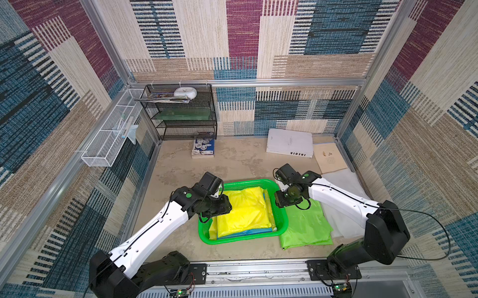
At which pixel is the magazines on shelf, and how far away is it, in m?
(166, 97), 0.947 m
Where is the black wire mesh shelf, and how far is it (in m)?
(185, 110), 1.085 m
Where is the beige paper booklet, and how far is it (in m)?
(329, 158), 1.112 m
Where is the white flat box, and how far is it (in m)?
(301, 144), 1.134 m
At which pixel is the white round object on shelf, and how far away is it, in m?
(191, 93), 0.902 m
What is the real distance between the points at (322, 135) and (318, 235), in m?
0.688
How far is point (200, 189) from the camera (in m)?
0.587
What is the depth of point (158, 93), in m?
0.957
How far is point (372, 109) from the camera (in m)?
0.950
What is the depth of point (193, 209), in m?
0.525
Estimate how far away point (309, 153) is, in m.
1.099
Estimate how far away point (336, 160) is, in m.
1.100
